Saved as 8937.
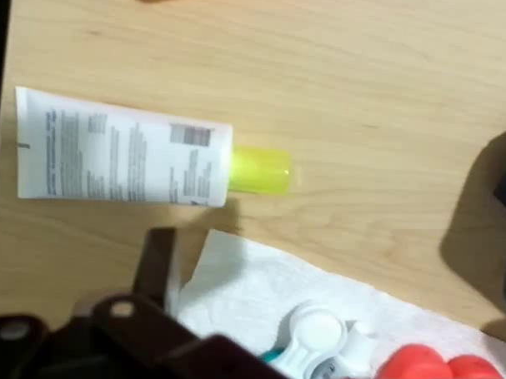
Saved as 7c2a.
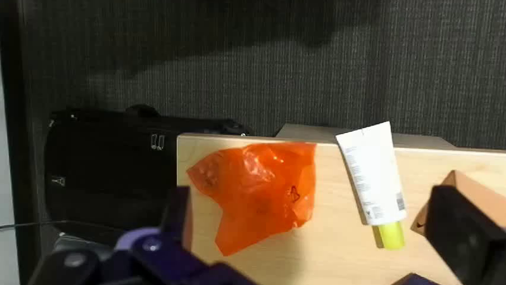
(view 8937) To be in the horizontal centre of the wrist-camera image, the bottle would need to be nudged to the right.
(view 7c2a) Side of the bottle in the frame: right.
